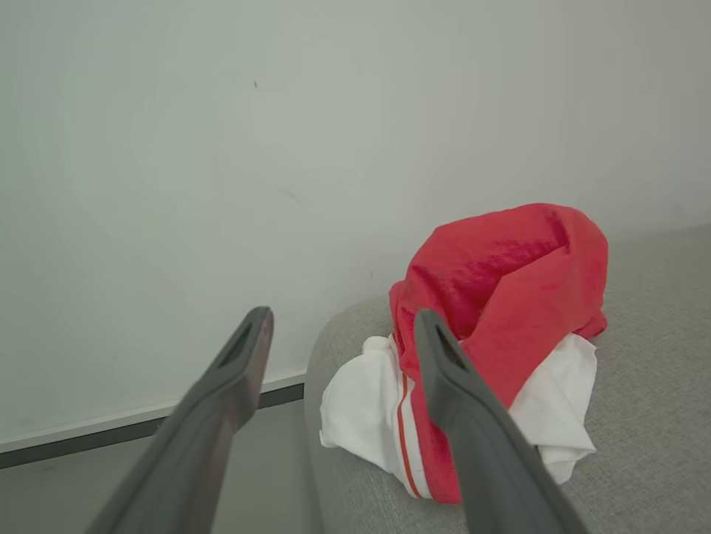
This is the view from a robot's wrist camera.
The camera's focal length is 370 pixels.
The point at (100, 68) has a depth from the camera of 18.3 in.
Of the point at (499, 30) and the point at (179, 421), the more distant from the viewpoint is the point at (499, 30).
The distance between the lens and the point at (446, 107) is 23.7 in.
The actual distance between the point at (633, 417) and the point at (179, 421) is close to 11.7 in.
